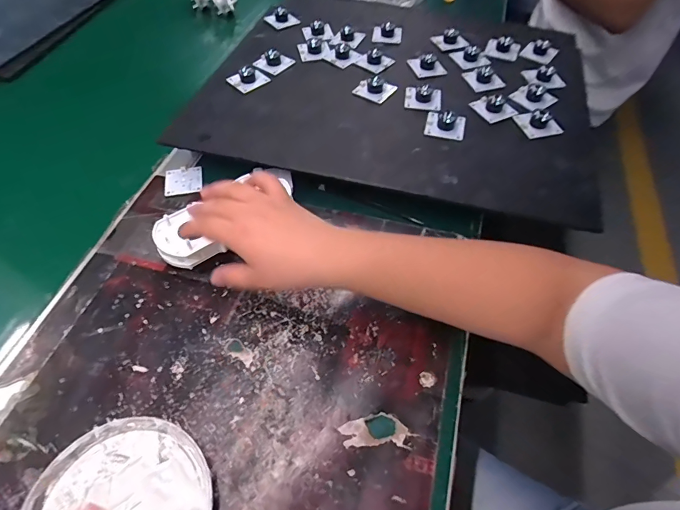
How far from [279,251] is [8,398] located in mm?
262

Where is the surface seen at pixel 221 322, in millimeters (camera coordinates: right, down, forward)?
(-110, 63, 374)

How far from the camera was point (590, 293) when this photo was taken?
0.910ft

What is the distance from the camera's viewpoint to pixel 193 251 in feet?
1.250

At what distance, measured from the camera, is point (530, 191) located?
1.372 ft

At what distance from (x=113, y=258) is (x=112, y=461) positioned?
19.7cm

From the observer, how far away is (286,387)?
1.113 feet

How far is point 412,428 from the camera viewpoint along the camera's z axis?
12.62 inches

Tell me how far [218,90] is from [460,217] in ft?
1.150

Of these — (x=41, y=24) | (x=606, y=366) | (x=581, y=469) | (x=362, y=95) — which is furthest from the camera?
(x=581, y=469)

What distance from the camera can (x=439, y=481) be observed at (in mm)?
300

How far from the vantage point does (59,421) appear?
32.6 cm

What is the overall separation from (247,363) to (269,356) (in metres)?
0.020

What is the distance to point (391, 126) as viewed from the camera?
1.599 feet

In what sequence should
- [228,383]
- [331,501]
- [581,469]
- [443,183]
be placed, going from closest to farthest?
[331,501], [228,383], [443,183], [581,469]

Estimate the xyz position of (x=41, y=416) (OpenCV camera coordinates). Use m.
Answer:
(-0.244, 0.131, 0.328)

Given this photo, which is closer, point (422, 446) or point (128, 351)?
point (422, 446)

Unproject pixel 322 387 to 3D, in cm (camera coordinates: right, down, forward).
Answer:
(-1.5, 11.2, 33.9)

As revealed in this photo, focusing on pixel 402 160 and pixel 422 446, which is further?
pixel 402 160

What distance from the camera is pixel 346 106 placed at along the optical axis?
49.9 cm

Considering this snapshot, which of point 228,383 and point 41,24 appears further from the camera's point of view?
point 41,24

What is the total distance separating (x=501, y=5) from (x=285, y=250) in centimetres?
72.7

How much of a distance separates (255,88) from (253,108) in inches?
1.90
